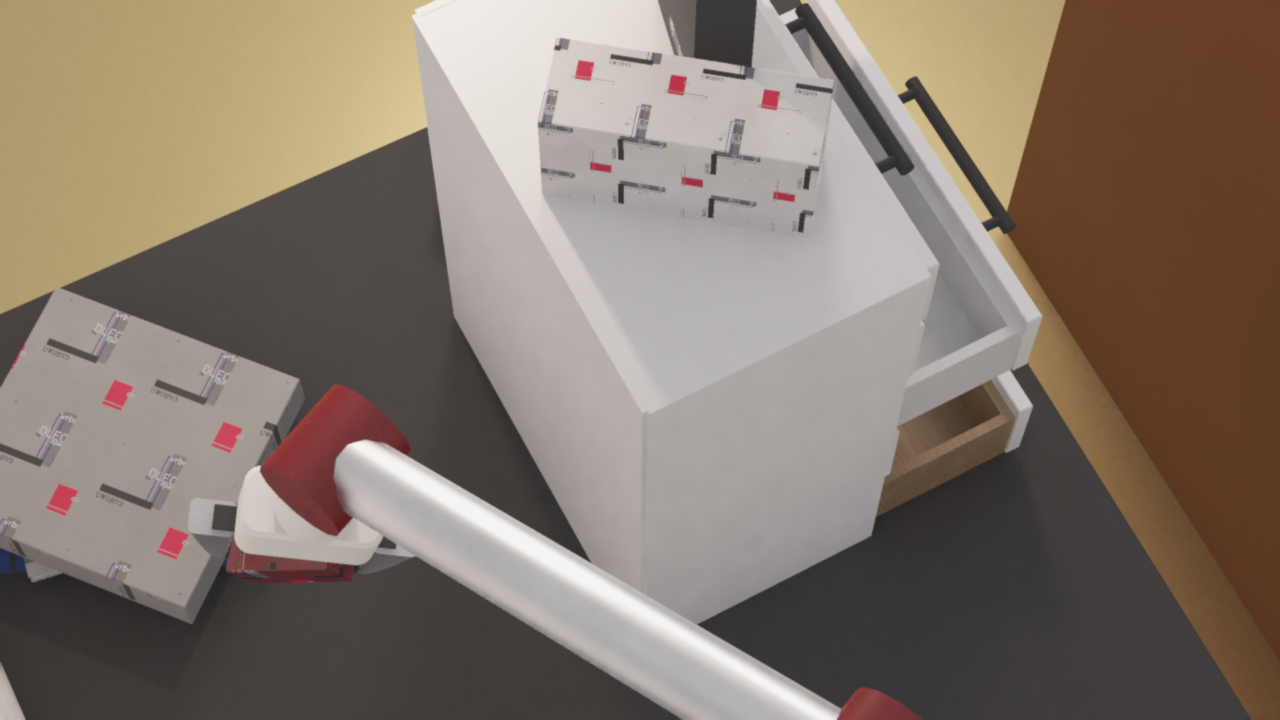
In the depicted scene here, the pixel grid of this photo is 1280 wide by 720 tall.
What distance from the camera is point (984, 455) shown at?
2066 mm

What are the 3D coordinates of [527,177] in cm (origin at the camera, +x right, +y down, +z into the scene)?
(-7.1, -11.5, 167.5)

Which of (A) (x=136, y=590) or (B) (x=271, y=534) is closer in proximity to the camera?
(B) (x=271, y=534)

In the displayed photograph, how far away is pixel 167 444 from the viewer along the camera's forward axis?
2020 millimetres

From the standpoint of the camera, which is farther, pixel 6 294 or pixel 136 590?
pixel 6 294

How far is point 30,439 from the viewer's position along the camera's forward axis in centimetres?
202.1

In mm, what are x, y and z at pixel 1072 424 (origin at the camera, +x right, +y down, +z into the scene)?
(481, 72, 2965)

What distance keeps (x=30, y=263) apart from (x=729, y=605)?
1.302 metres

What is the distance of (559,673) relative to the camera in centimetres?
201.4

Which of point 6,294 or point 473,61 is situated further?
point 6,294

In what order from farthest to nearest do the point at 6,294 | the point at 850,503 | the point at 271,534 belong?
1. the point at 6,294
2. the point at 850,503
3. the point at 271,534

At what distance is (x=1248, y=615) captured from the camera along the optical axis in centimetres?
287.3

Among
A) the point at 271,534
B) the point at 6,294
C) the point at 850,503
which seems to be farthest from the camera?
the point at 6,294

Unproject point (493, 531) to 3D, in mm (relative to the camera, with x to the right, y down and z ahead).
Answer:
(-82, 96, 1495)

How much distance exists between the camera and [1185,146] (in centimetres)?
251.2

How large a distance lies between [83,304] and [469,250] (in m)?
0.342

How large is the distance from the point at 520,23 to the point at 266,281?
507 millimetres

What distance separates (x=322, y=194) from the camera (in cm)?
218.2

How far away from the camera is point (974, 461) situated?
6.779 ft

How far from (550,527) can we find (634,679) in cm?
64.4

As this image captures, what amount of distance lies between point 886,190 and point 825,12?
0.992 feet

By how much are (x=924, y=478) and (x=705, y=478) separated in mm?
331

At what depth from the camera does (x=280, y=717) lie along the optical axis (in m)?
1.999
